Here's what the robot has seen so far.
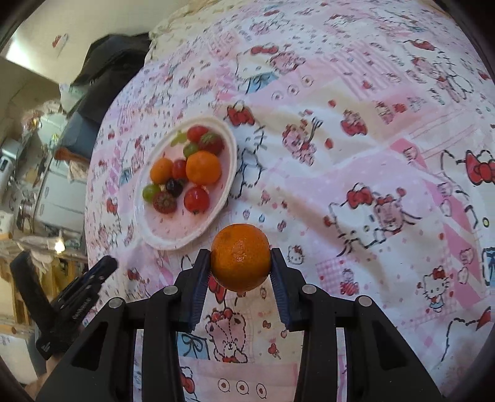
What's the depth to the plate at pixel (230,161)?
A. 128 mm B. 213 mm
B
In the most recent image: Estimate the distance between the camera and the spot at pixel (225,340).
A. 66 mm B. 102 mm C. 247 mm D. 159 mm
D
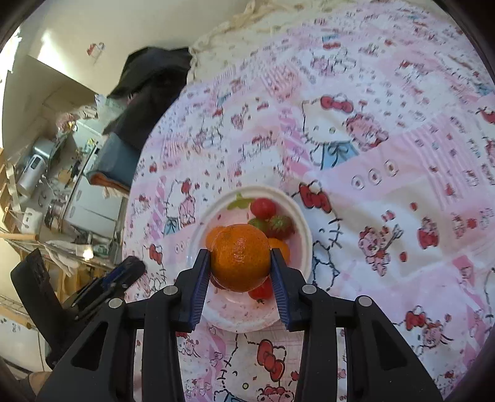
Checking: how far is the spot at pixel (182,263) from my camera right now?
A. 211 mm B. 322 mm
B
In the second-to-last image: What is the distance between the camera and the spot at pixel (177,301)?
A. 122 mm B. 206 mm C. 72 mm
C
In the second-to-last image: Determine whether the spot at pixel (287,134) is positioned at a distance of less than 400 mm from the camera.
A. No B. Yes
B
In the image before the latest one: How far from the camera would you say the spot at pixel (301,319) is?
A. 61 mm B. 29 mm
A
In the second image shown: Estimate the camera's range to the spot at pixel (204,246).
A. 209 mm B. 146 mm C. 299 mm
C
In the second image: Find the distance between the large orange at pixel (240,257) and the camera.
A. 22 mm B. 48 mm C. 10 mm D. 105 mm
D
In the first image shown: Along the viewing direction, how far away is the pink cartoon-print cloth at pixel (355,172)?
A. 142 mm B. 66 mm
A
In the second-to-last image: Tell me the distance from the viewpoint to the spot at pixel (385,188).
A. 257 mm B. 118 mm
B
